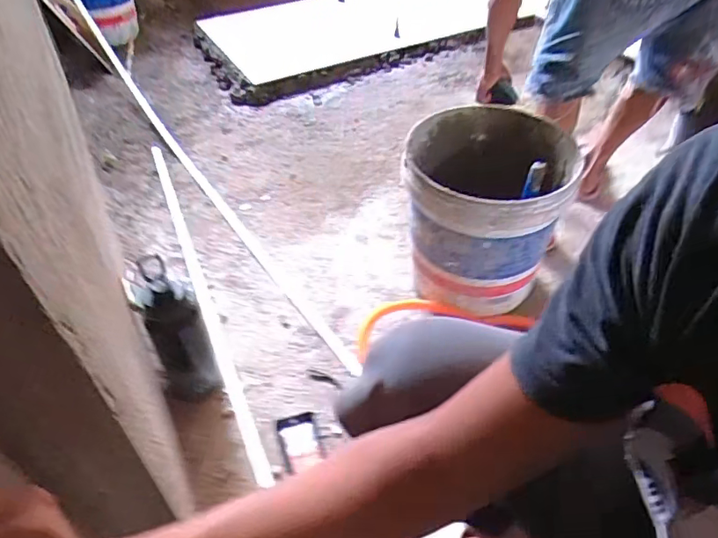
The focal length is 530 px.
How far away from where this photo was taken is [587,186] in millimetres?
1194

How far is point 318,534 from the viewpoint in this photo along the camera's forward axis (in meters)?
0.35

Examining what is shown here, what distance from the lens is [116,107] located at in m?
1.63

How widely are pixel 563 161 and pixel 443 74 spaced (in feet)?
2.70

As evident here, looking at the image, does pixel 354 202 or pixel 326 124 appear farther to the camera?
pixel 326 124

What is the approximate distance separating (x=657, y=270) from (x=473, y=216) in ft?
1.92

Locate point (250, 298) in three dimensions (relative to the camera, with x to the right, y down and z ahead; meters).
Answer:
(-0.228, 0.062, 1.109)

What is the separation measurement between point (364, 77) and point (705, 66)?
1.03 meters

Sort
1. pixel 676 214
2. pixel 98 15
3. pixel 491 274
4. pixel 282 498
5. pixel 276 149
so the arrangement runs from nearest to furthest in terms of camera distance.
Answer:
pixel 676 214 → pixel 282 498 → pixel 491 274 → pixel 276 149 → pixel 98 15

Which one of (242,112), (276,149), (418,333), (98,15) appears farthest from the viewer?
(98,15)

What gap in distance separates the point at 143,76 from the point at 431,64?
998 mm

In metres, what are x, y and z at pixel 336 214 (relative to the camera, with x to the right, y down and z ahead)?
(-0.055, -0.133, 1.296)

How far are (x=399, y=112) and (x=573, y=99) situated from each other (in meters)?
0.75

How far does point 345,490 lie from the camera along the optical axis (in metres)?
0.36

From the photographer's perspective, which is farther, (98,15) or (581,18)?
(98,15)

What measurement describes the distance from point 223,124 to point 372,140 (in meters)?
0.48

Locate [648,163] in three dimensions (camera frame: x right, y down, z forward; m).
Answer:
(0.725, -0.263, 1.323)

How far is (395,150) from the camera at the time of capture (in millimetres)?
1460

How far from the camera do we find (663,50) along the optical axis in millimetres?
883

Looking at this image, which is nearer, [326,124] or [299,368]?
[299,368]

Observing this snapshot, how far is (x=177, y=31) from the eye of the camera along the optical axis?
217.9 centimetres

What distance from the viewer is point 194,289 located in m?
1.11

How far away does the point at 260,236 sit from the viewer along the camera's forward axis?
1235mm
